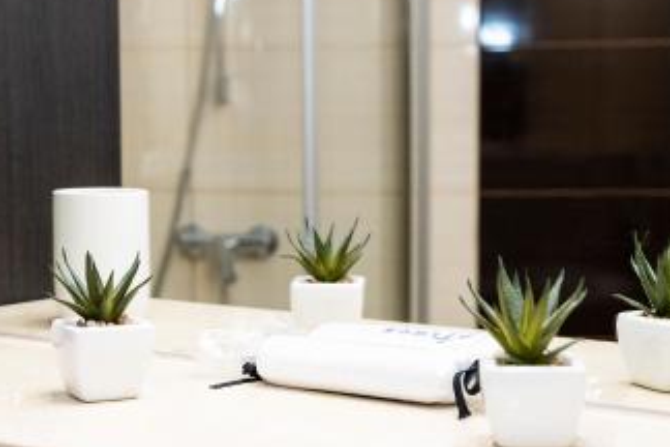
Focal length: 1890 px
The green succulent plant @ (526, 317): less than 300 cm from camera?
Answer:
Yes.
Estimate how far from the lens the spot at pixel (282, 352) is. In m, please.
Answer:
1.304 m.
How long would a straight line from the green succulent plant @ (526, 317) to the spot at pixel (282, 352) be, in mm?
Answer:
206 mm.
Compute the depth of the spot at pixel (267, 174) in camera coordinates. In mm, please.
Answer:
1441 mm.
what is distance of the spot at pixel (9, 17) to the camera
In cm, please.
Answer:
163.0 cm.
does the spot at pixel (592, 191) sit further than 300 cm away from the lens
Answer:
No.
